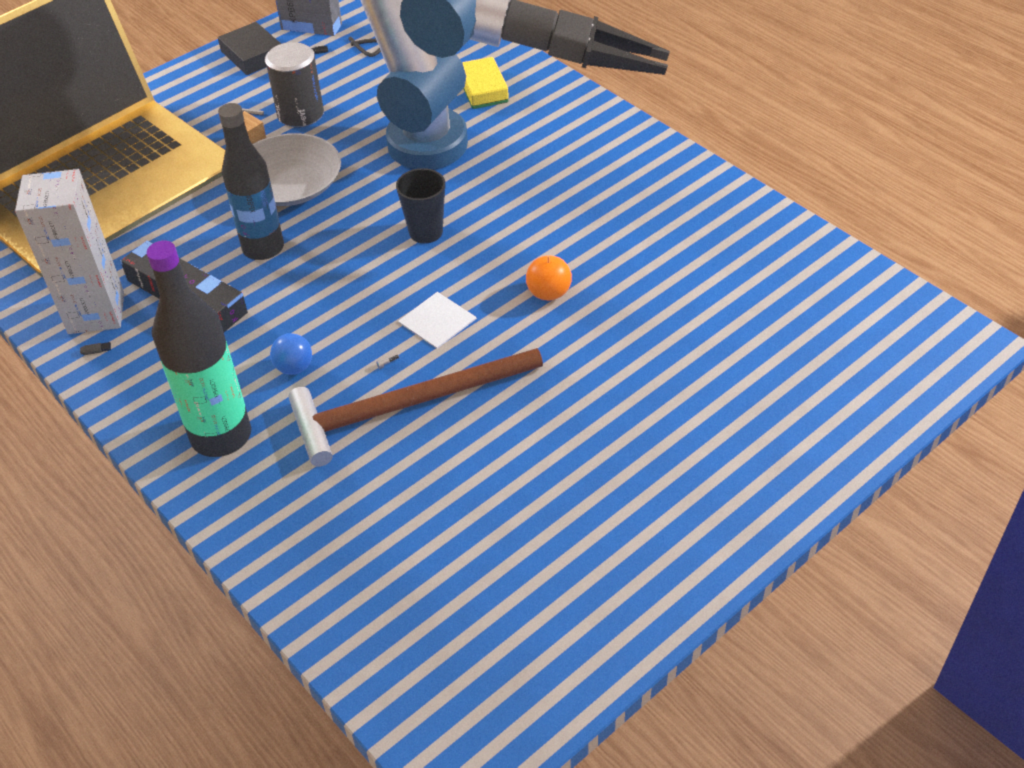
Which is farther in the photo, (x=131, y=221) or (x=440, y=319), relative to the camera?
(x=131, y=221)

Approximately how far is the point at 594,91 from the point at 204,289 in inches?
28.30

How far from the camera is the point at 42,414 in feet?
8.15

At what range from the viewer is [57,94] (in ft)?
6.14

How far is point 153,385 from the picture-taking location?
158.1 cm

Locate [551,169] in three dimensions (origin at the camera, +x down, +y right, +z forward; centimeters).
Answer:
(-31.9, 5.9, 184.6)

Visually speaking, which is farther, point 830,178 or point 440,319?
point 830,178

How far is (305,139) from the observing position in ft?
6.12

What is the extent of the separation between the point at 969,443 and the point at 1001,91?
1177 mm

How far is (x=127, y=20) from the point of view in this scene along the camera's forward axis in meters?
3.45

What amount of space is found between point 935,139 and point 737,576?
196.2 centimetres

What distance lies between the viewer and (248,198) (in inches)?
65.01

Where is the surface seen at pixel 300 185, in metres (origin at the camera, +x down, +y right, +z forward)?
(-0.293, -0.313, 1.834)

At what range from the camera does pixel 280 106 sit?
1.91m

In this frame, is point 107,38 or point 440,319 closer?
point 440,319

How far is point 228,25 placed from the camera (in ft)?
11.21

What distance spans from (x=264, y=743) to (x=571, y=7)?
2.23 metres
